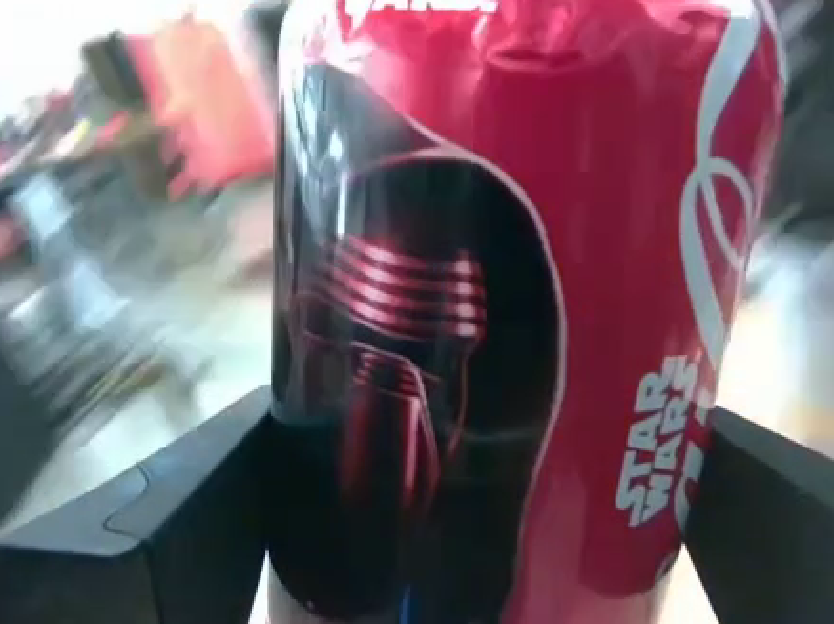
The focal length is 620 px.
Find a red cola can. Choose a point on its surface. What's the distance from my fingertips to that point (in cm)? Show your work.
Where the fingertips would meet: at (473, 415), depth ≈ 11.0 cm
Red cola can: at (525, 285), depth ≈ 6.7 cm
Forward = object depth - fingertip depth = 6.7 - 11.0 = -4.3 cm
Right of the fingertips ≈ 0.2 cm
Down from the fingertips ≈ -2.1 cm
Distance = √(forward² + right² + down²) = √((-4.3)² + 0.2² + (-2.1)²) = 4.8 cm
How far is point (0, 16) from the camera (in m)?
4.05
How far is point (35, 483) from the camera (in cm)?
230.0
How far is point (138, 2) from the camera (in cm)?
433.8
